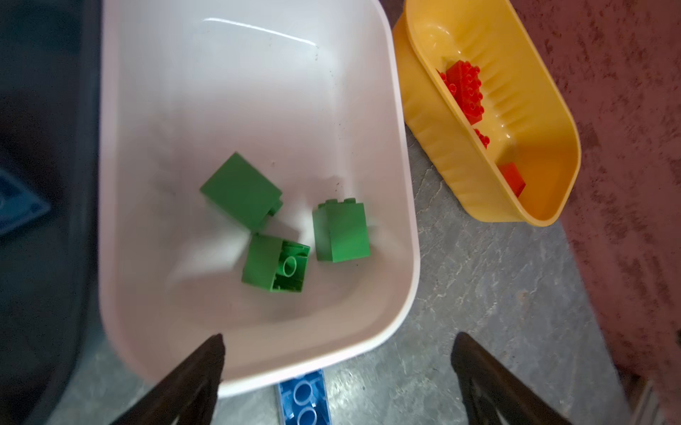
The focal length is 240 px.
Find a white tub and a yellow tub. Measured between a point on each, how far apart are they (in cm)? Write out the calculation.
White tub: at (270, 80), depth: about 20.1 cm
Yellow tub: at (443, 31), depth: about 29.5 cm
Offset across the image: about 21.4 cm
Depth offset = 29.5 - 20.1 = 9.4 cm
Distance = sqrt(offset across the image^2 + depth offset^2) = sqrt(21.4^2 + 9.4^2) = 23.4 cm
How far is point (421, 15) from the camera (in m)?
0.264
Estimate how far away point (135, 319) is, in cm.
10.2
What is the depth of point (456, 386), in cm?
24.0
